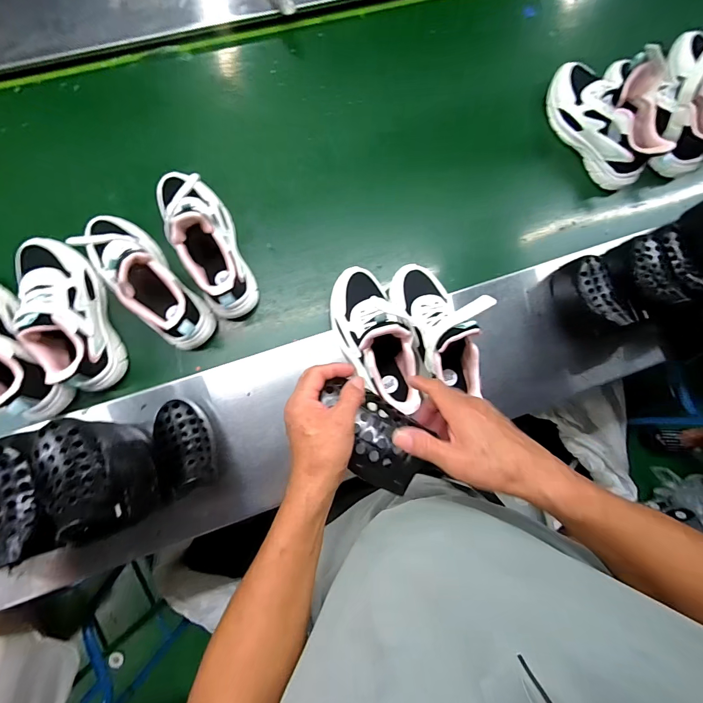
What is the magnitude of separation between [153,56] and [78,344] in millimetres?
515

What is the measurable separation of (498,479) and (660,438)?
145.4 cm

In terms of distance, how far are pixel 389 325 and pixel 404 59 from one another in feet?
1.84

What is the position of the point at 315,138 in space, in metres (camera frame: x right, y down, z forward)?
(-0.063, -0.374, 0.634)

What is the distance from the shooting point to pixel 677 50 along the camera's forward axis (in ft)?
2.27

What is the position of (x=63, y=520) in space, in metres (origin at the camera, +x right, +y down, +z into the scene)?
(-0.289, 0.169, 0.364)

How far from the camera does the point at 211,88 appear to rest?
62.7 cm

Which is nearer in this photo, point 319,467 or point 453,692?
point 453,692

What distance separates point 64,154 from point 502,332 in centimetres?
79.4

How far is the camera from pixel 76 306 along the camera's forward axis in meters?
0.52

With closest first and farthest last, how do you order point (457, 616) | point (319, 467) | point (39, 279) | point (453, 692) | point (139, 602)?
point (453, 692), point (457, 616), point (319, 467), point (39, 279), point (139, 602)

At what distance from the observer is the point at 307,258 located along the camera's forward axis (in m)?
0.63

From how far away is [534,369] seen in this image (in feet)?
2.07

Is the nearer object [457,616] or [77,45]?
[457,616]

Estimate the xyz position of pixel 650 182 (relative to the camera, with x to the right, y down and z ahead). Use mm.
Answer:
(587, -331, 710)

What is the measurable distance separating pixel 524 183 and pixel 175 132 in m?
0.64

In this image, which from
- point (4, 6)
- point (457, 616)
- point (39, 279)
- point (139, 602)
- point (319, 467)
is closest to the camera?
point (457, 616)

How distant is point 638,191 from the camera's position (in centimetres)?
72.0

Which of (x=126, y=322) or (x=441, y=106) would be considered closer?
(x=126, y=322)

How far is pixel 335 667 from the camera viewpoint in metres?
0.26

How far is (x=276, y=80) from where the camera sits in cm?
63.9

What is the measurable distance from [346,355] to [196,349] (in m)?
0.25

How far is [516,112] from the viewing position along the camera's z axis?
2.271 ft
